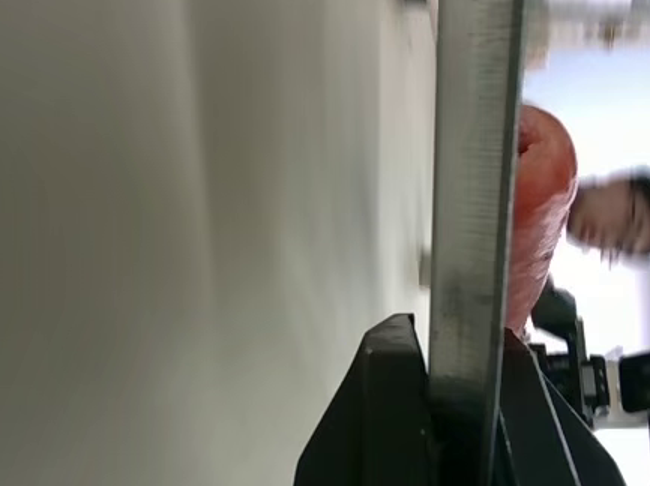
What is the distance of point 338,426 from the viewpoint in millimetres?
66

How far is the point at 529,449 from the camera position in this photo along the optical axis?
0.058 meters

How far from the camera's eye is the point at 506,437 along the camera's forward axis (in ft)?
0.196

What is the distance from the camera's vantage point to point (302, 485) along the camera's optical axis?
0.060m

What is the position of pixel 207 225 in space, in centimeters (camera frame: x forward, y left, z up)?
(11.7, 2.2, 0.3)

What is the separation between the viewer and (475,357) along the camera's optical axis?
0.194 ft

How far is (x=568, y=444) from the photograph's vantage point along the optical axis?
6.1 cm

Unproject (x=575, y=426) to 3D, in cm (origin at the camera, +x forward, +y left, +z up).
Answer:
(6.3, -2.8, -2.1)

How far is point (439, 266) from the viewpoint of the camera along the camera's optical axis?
0.060 m

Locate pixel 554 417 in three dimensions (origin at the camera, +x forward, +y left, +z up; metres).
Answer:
(0.062, -0.025, -0.019)

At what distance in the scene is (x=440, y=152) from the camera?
59mm

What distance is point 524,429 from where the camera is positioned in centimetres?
6.0
